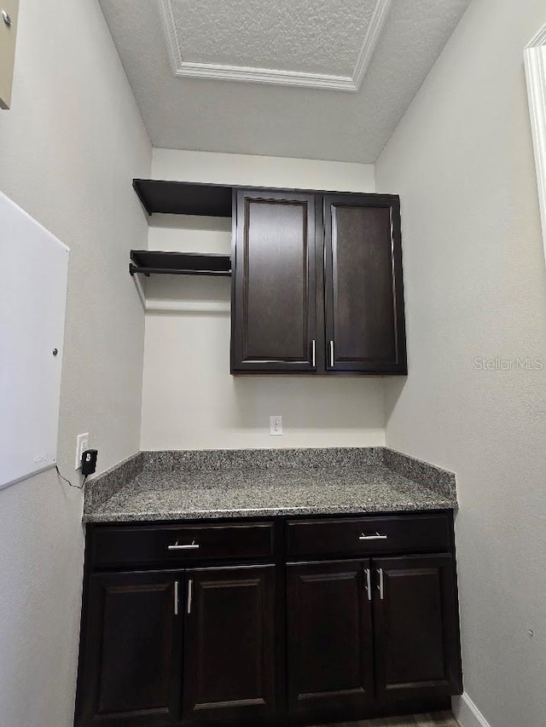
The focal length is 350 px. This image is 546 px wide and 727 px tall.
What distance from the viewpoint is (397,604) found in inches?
59.2

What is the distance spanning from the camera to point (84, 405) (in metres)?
1.35

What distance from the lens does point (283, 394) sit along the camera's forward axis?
2.20 meters

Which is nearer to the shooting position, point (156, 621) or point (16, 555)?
point (16, 555)

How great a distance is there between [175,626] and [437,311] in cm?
176

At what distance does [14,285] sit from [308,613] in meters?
1.58

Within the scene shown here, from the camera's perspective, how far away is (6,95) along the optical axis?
2.12ft

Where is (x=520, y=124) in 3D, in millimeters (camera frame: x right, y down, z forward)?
(830, -800, 1187)

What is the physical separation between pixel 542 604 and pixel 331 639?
80 centimetres

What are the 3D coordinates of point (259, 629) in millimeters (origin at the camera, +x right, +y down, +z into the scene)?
(-54, 1084, 1442)

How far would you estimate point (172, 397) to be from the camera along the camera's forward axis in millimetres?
2121

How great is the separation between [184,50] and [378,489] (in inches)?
88.0

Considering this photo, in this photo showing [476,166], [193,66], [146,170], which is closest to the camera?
[476,166]

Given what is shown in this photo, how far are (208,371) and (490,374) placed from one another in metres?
1.47

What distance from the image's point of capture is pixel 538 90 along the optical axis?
1.09m

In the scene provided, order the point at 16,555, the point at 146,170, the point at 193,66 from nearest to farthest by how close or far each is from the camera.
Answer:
1. the point at 16,555
2. the point at 193,66
3. the point at 146,170

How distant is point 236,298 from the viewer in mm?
1886

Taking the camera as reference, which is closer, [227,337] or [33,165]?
[33,165]

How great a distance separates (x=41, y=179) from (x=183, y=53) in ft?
3.54

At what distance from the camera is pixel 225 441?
7.00 ft

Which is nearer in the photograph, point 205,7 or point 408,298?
point 205,7

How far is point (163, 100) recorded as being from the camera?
1.86m

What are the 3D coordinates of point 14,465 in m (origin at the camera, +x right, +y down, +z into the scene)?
(-0.66, 0.26, 0.91)
